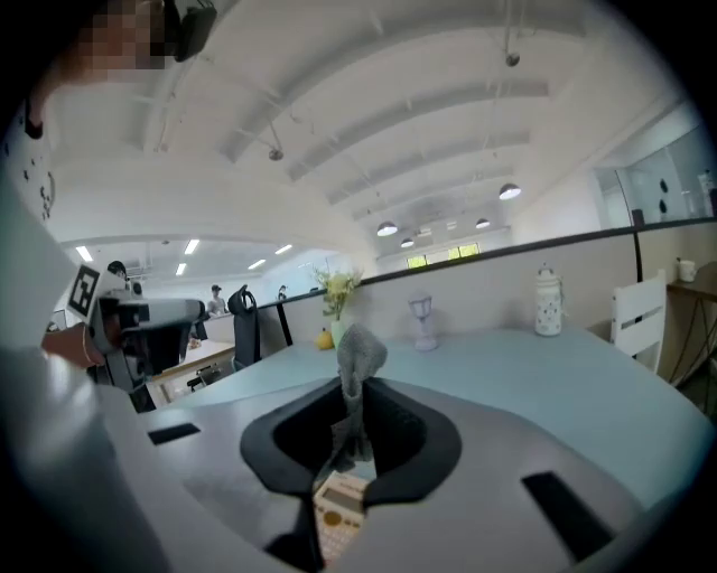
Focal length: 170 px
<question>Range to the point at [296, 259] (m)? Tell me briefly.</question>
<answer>The depth of the point at [296, 259] is 5.12 metres.</answer>
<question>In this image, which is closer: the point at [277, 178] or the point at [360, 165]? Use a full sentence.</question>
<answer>Looking at the point at [277, 178] and the point at [360, 165], what sits nearer the lens is the point at [277, 178].</answer>
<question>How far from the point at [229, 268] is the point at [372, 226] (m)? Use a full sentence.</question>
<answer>From the point at [372, 226] to the point at [229, 268] it is 5.07 metres.</answer>
